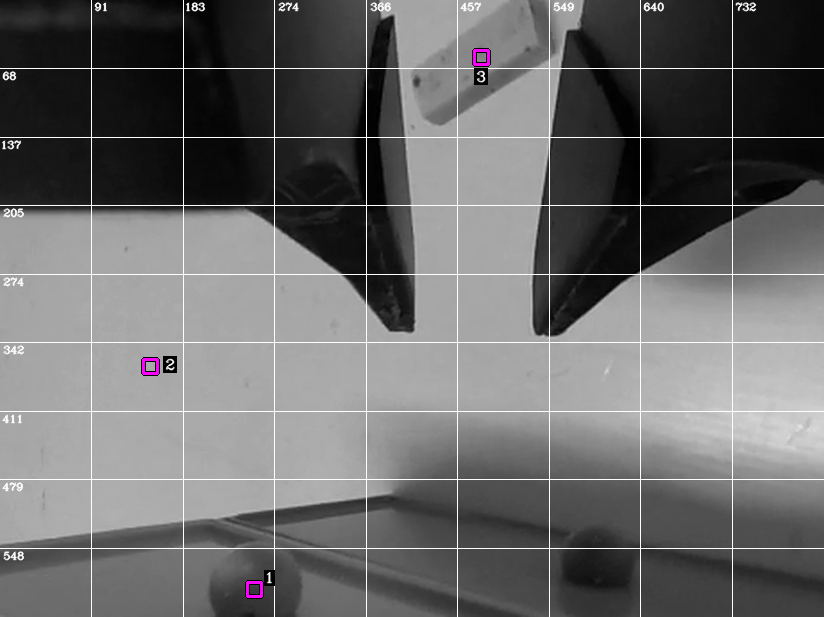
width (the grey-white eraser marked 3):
25 mm
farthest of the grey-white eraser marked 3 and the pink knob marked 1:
The grey-white eraser
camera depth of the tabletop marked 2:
413 mm
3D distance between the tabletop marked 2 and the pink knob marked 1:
310 mm
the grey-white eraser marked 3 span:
56 mm
